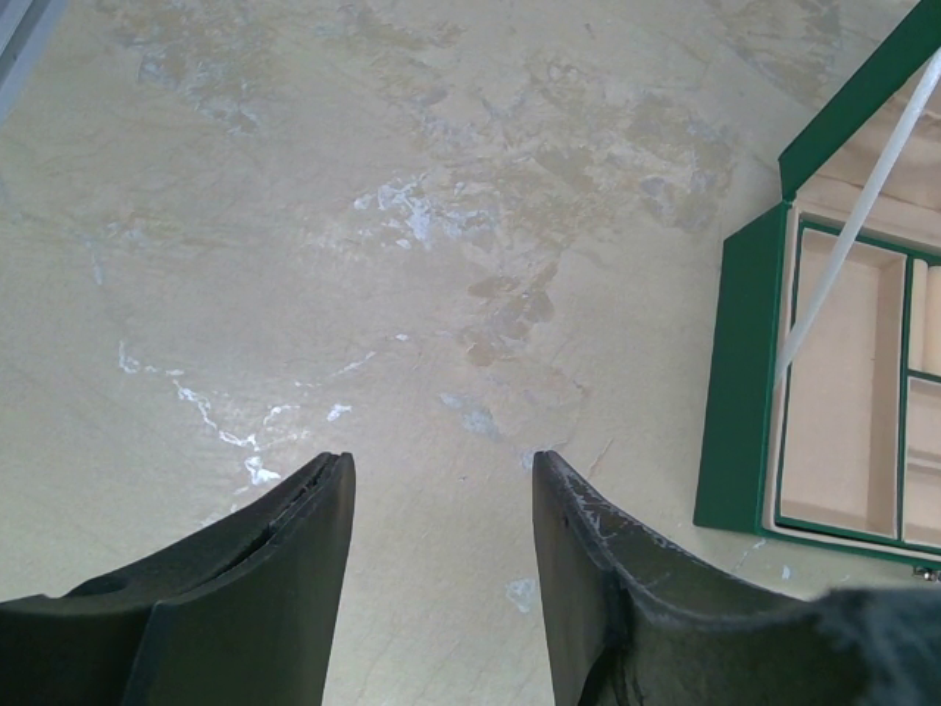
**Question:** I need the approach-axis distance from the fingertips to the green jewelry box located at column 899, row 455. Measure in inches.
**Answer:** 3.6 inches.

**Question:** Tell me the sideways distance I'd have to cover to line up with the green jewelry box located at column 899, row 455. Measure in inches.
**Answer:** Right by 8.5 inches.

